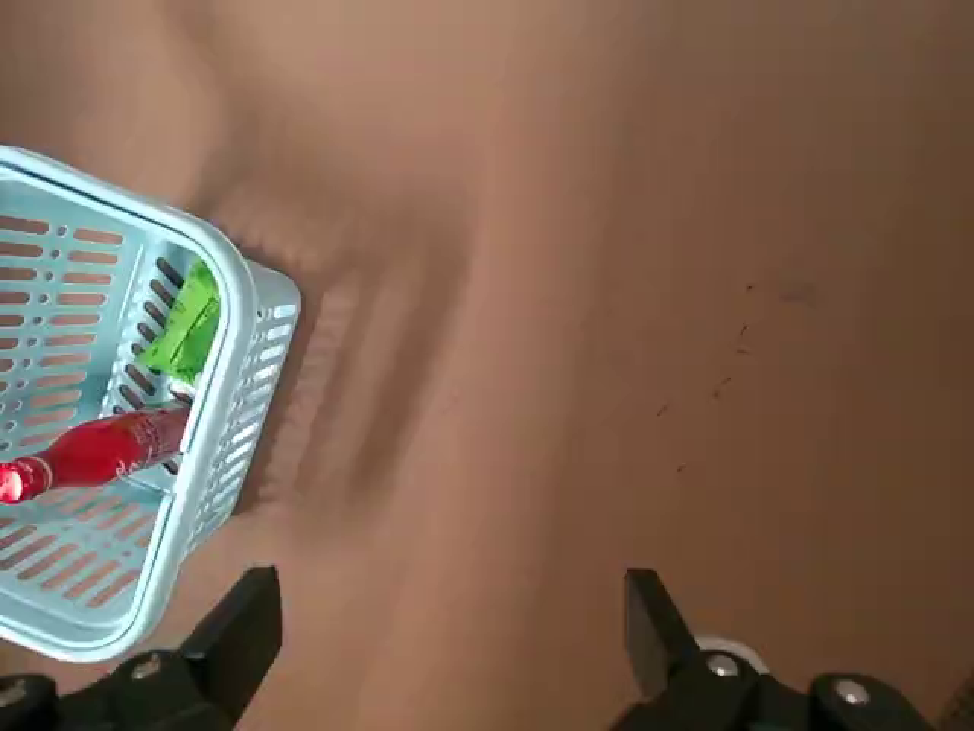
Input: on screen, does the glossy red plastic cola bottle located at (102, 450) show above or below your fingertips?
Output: Above.
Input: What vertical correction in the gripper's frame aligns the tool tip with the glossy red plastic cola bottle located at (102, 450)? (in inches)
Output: 1.6 down
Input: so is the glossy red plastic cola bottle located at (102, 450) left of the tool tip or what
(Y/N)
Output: Y.
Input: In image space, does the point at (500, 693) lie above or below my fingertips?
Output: Below.
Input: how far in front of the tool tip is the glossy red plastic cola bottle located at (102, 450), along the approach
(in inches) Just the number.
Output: 11.3
